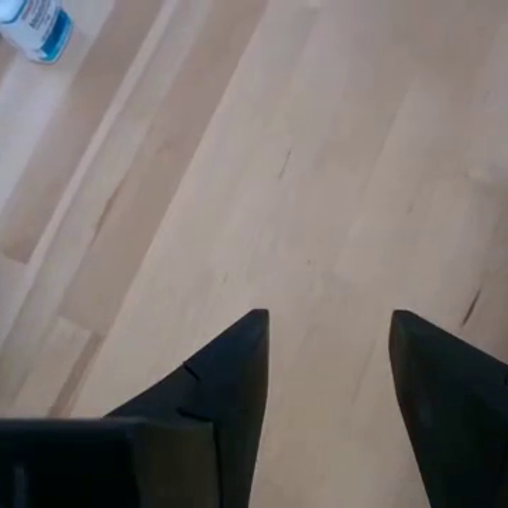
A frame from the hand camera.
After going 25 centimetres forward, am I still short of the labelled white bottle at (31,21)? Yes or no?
Yes.
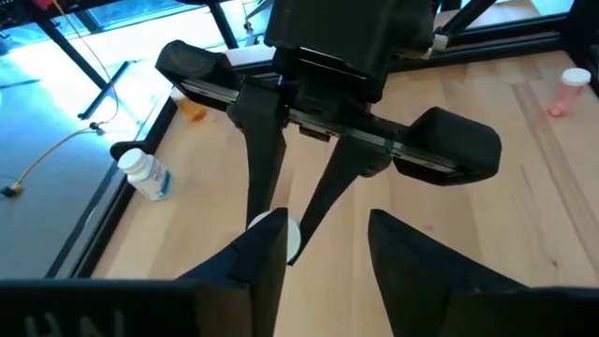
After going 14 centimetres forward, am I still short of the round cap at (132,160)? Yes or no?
Yes.
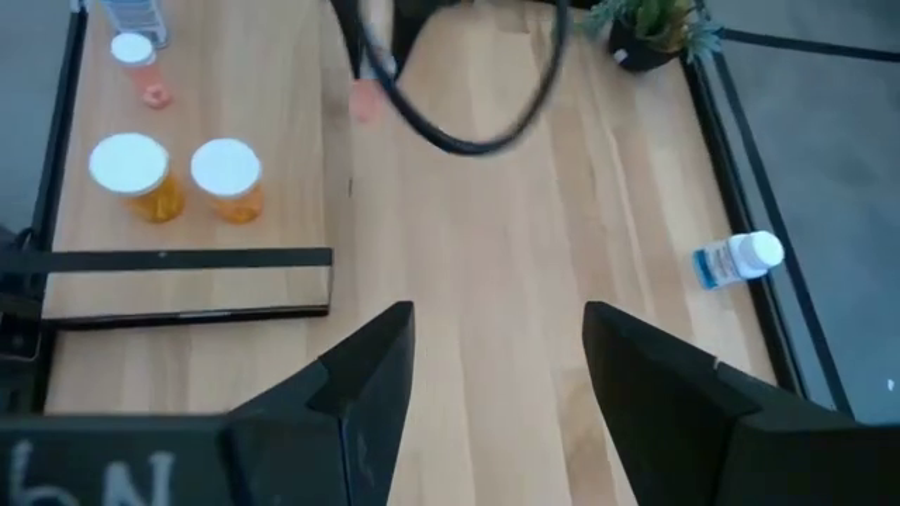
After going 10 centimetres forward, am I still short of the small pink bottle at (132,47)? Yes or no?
Yes.
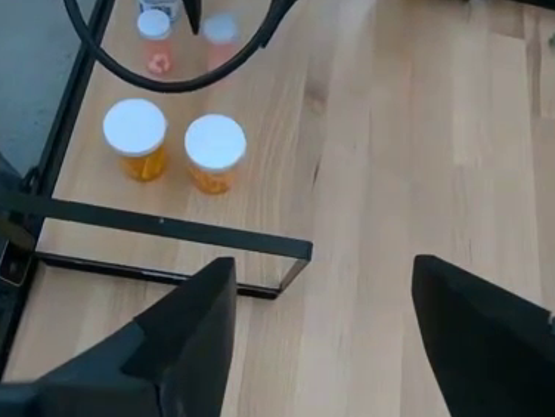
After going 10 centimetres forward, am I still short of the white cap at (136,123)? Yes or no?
Yes.
